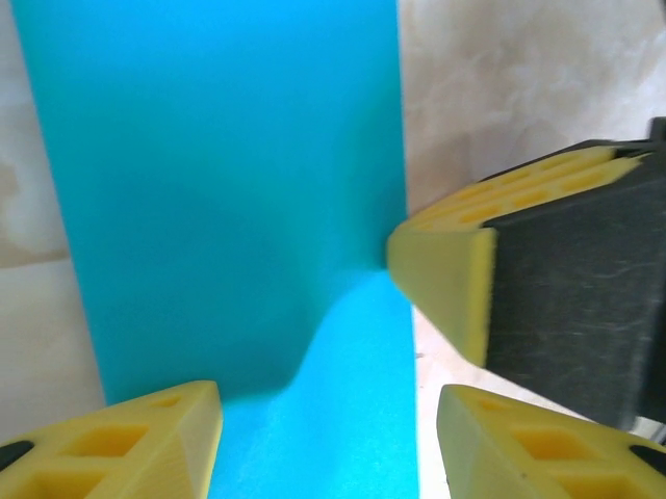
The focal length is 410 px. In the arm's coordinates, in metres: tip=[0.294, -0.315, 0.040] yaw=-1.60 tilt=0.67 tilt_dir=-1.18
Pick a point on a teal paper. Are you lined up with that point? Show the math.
Teal paper: at (223, 135)
Going straight down, the gripper lands at: (279, 363)
Error right in the image ≈ -0.014 m
Error up in the image ≈ 0.060 m
Image right, in the arm's axes = (cos(yaw), sin(yaw)) = (cos(-1.60), sin(-1.60)) = (-0.029, -1.000)
Image up, in the arm's axes = (-sin(yaw), cos(yaw)) = (1.000, -0.029)
Move = error right · image right + error up · image up = -0.014 · (-0.029, -1.000) + 0.060 · (1.000, -0.029) = (0.060, 0.012) m
New position = tip + move = (0.294, -0.315) + (0.060, 0.012) = (0.354, -0.303) m
Length of the move = √(0.060² + 0.012²) = 0.061 m
Lined up (within 0.02 m)? 0.061 ≥ 0.02, so no
